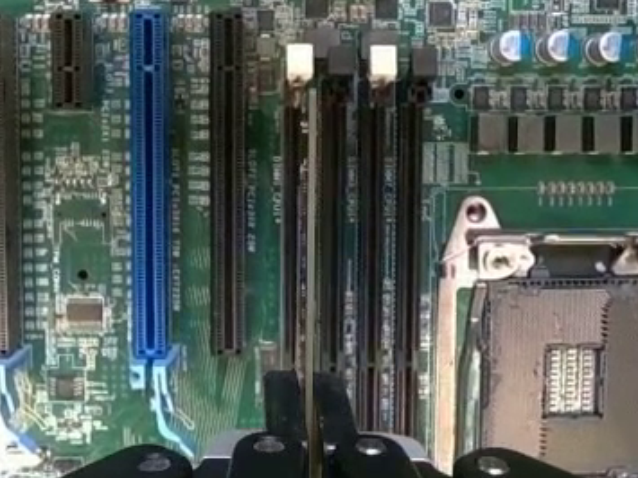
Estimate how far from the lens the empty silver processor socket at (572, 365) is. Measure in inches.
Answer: 8.1
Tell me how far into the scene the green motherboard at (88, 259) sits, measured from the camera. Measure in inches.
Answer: 7.5
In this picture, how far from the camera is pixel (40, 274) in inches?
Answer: 7.4
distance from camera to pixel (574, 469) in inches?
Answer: 8.3
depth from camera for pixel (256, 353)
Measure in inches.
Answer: 7.8
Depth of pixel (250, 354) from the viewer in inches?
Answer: 7.8
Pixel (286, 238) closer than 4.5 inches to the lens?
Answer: no
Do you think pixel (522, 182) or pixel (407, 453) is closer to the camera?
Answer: pixel (407, 453)
